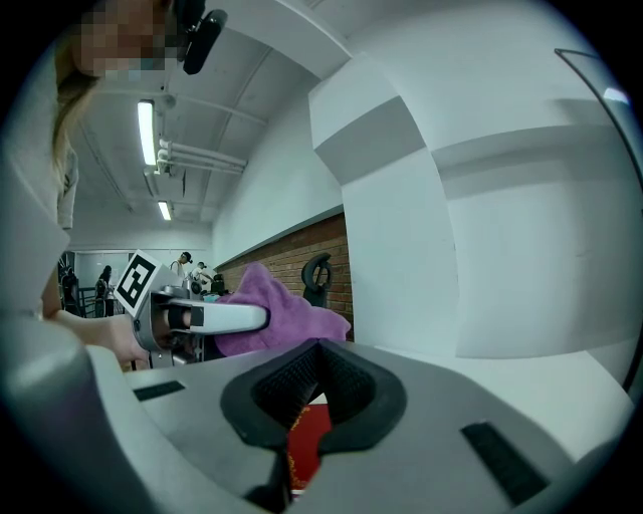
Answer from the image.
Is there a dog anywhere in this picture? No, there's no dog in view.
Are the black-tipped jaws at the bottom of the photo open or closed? Partly open, with a gap between them.
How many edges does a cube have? Twelve edges.
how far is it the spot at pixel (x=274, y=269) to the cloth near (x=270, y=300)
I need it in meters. 1.43
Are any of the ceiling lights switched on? Yes, there are lit tube lights on the ceiling.
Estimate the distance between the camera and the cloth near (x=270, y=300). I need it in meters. 0.15
